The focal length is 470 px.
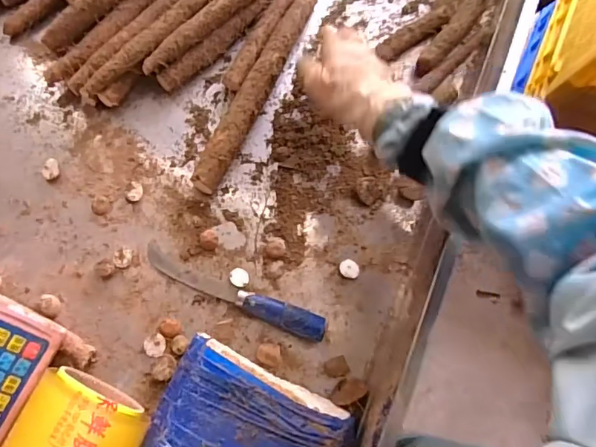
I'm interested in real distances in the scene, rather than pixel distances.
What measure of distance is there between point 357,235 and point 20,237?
1.245 ft

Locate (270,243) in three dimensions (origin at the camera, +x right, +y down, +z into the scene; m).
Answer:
(-0.033, 0.021, 0.521)

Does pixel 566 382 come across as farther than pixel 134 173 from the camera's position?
No

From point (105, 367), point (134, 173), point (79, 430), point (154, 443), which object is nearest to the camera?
point (79, 430)

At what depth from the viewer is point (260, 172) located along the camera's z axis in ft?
1.79

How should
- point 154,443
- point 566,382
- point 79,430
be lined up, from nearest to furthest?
1. point 566,382
2. point 79,430
3. point 154,443

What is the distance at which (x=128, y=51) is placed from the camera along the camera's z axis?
51.1 centimetres

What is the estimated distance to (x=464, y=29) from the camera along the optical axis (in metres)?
0.64

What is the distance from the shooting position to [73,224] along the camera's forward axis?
49.2cm

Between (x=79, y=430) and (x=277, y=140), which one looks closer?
(x=79, y=430)

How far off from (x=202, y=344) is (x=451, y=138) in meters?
0.28

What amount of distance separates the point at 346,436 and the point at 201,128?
36.2 cm

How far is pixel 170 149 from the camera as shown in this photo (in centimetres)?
53.6

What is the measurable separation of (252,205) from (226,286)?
98mm

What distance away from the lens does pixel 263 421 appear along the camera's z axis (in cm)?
41.9

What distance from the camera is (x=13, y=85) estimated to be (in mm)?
524

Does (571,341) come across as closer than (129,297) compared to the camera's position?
Yes

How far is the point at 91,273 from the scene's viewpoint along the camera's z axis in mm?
479

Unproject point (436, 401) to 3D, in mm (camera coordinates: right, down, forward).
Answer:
(336, 449, 1292)

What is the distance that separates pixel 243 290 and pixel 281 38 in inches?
12.37

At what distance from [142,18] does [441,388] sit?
3.705 ft

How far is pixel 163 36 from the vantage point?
1.733 feet

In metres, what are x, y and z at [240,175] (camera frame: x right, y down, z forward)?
(-0.070, -0.057, 0.541)
